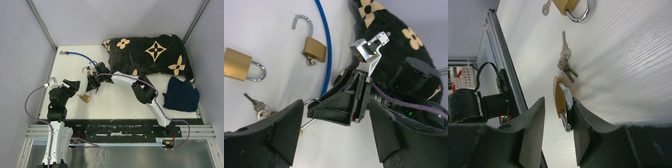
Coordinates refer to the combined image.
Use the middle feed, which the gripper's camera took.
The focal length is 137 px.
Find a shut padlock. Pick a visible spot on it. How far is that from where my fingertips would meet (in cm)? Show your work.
Where the fingertips would meet: pixel (335, 101), depth ≈ 14.9 cm
Shut padlock: pixel (238, 64), depth ≈ 23.2 cm
Forward = object depth - fingertip depth = 23.2 - 14.9 = 8.3 cm
Right of the fingertips ≈ -16.9 cm
Down from the fingertips ≈ -5.3 cm
Total distance = sqrt(forward^2 + right^2 + down^2) = sqrt(8.3^2 + (-16.9)^2 + (-5.3)^2) = 19.6 cm
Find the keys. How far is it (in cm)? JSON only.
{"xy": [257, 106], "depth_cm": 25.4}
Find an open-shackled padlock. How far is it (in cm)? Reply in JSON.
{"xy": [315, 49], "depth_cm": 36.9}
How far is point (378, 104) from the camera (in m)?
0.12
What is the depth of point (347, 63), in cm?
48.5
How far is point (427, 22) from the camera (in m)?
0.61
